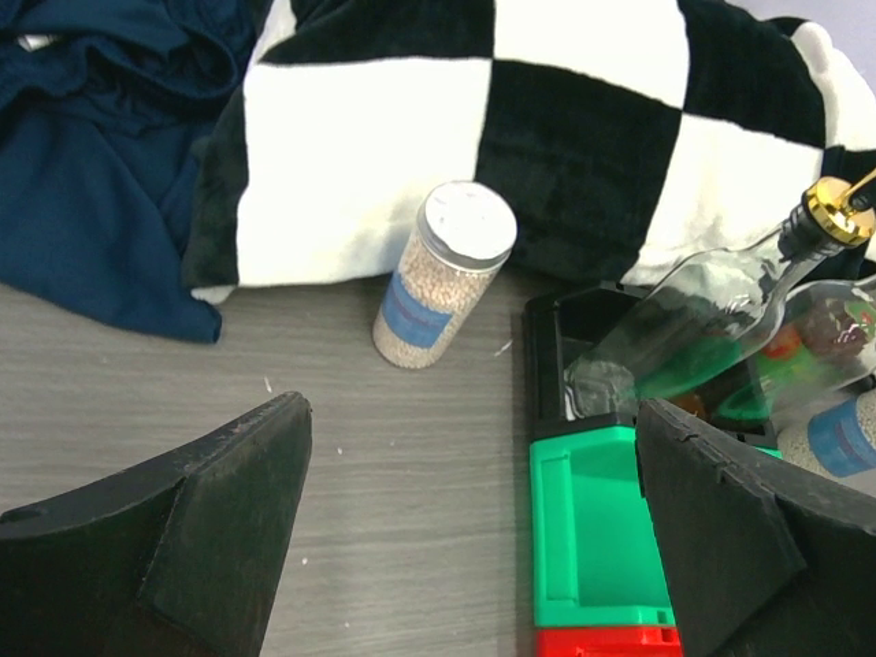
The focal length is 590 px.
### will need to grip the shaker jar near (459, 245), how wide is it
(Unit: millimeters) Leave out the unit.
53

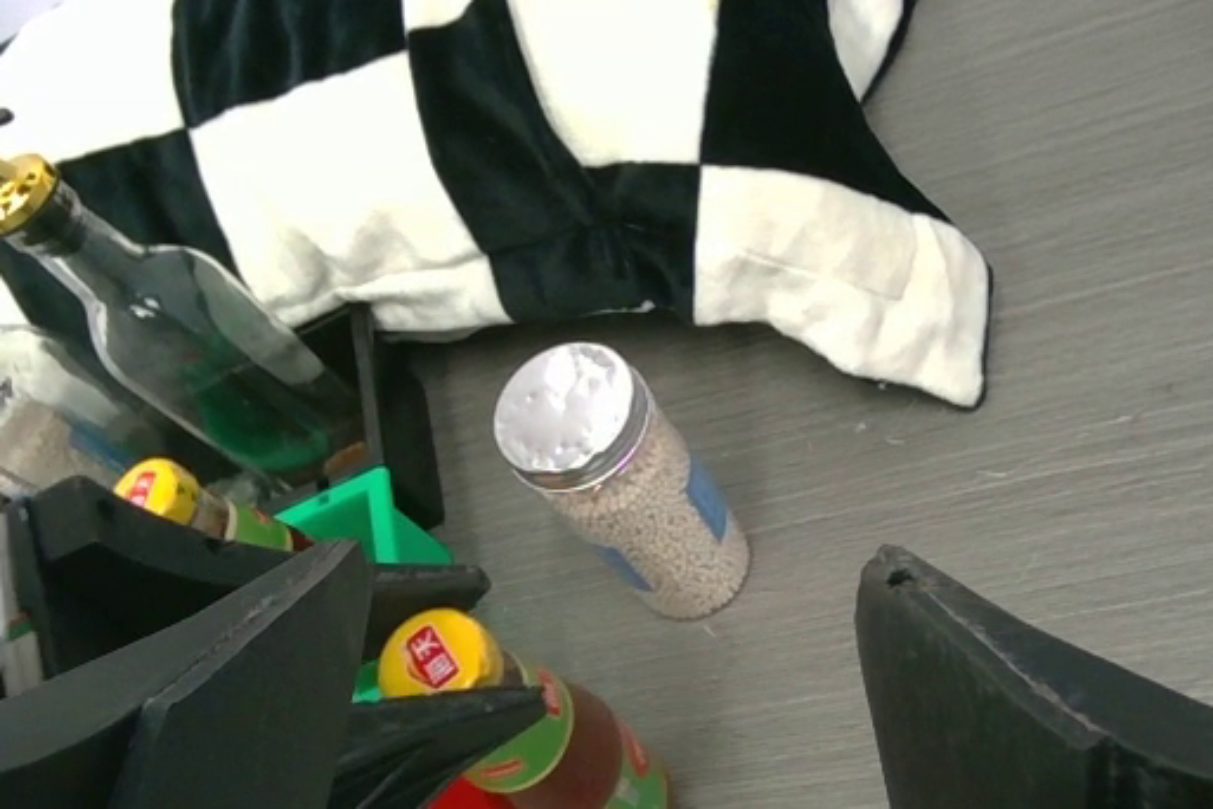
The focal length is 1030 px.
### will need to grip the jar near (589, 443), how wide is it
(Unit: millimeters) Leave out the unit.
54

